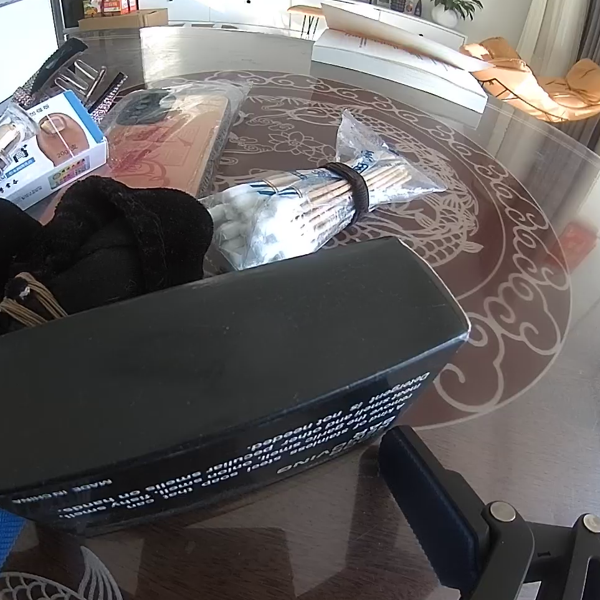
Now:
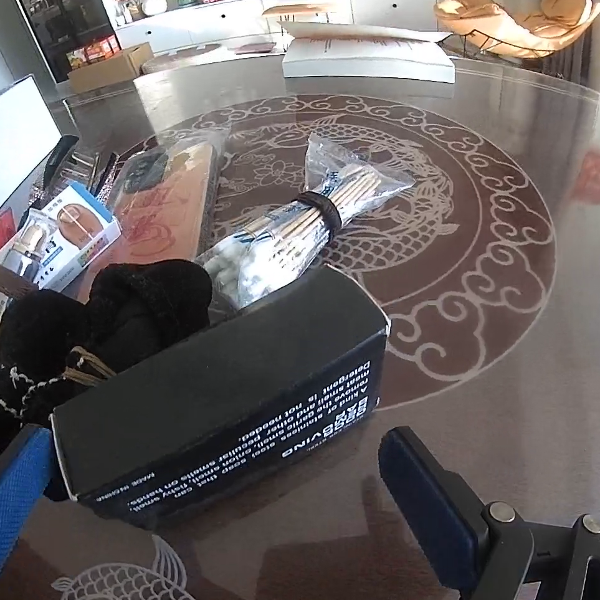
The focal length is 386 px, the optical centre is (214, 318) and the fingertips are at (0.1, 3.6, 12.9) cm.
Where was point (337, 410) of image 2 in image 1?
[363, 426]
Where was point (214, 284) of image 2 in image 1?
[215, 236]
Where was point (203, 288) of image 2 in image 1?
[205, 233]
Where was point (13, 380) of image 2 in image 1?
out of view
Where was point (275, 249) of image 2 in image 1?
[299, 210]
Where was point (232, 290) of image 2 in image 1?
[236, 248]
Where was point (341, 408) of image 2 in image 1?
[368, 424]
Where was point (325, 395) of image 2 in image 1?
[368, 405]
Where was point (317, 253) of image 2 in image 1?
[335, 234]
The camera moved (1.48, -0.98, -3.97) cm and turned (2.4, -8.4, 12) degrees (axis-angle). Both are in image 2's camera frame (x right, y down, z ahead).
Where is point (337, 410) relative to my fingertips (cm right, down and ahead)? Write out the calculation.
Match in image 1: (363, 426)
Lens distortion: noticeable, but triangulation still works here
Without the rotation = (363, 426) rotated by (-2.4, 8.4, -12) degrees = (458, 410)
Shift in x = 458 - 337 = 121 px
Pixels from centre = 458 - 214 = 244 px
Depth = (focal length * move right - pixels from centre * move ahead) / shift = (386 * 1.48 - 244 * (-3.97)) / 121 = (571.28 - (-968.68)) / 121 = 1539.96 / 121 = 12.7 cm
Right of the camera ≈ 4.3 cm
Down from the camera ≈ 3.2 cm
Offset = (right, down, depth) - fingertips = (4.3, 3.2, 12.7) - (0.1, 3.6, 12.9) = (4.2, -0.4, -0.2) cm
Is that point where the fingertips would close? maybe
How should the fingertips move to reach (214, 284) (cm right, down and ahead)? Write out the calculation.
Match in image 1: (215, 236)
Lens distortion: small
Without the rotation = (215, 236) rotated by (-2.4, 8.4, -12) degrees = (256, 248)
Shift in x = 256 - 214 = 42 px
Pixels from centre = 256 - 214 = 42 px
Depth = (focal length * move right - pixels from centre * move ahead) / shift = (386 * 1.48 - 42 * (-3.97)) / 42 = (571.28 - (-166.74)) / 42 = 738.02 / 42 = 17.6 cm
Right of the camera = (x - centre x) * depth / focal length = (214 - 214) * 17.6 / 386 = 0.0 cm
Down from the camera = (y - centre y) * depth / focal length = (284 - 318) * 17.6 / 386 = -1.6 cm
Offset = (right, down, depth) - fingertips = (0.0, -1.6, 17.6) - (0.1, 3.6, 12.9) = (-0.1, -5.2, 4.7) cm
Is that point where the fingertips would close? no
